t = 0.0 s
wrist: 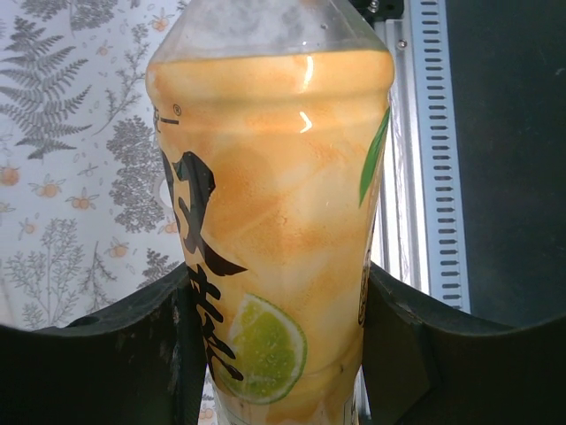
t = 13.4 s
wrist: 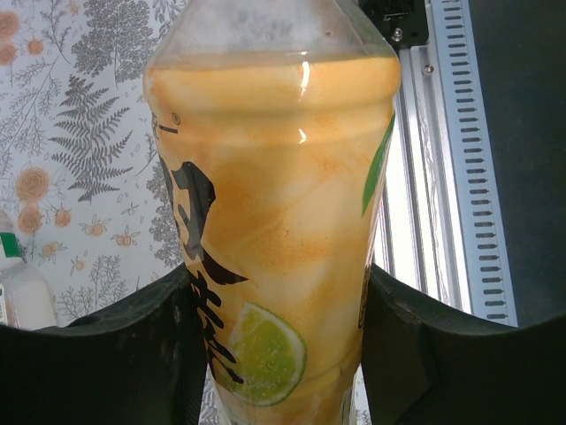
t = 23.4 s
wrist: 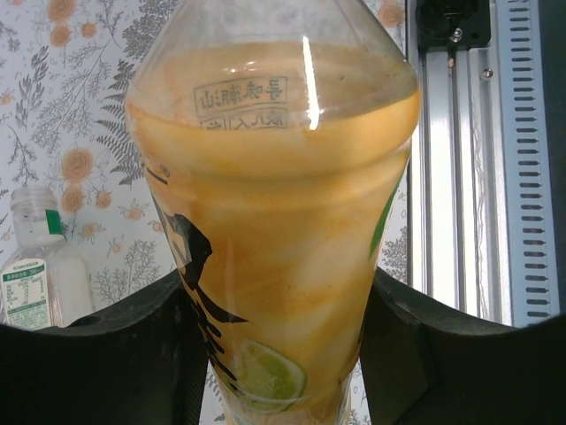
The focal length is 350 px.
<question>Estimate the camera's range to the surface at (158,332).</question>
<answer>3.1 inches</answer>
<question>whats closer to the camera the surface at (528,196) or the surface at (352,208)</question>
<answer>the surface at (352,208)</answer>
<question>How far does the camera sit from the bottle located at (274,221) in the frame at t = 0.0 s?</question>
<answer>2.9 inches</answer>
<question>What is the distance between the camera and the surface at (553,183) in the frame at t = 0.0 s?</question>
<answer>14.4 inches</answer>
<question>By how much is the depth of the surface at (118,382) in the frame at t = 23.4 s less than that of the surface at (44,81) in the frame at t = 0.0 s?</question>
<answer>11.7 inches</answer>
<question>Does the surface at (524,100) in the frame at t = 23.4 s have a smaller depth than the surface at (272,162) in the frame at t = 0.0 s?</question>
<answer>no</answer>
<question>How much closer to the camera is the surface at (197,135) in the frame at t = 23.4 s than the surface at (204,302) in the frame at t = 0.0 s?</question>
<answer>1.2 inches</answer>
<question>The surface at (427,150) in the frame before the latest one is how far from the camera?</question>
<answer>14.2 inches</answer>
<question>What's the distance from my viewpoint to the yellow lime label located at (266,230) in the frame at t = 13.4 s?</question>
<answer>2.8 inches</answer>
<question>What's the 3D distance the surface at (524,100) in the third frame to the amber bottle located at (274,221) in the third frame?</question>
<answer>15.4 inches</answer>
